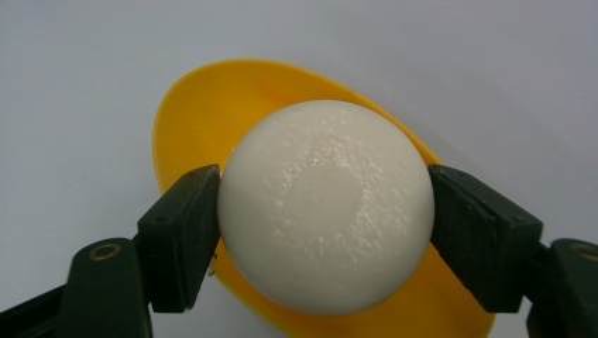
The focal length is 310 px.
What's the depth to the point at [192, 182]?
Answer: 8.1cm
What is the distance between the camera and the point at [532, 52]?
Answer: 15.7cm
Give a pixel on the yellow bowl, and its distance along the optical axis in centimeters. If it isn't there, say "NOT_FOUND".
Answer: [205, 114], 11.9cm
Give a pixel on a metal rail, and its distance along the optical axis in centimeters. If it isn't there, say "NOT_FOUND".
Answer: NOT_FOUND
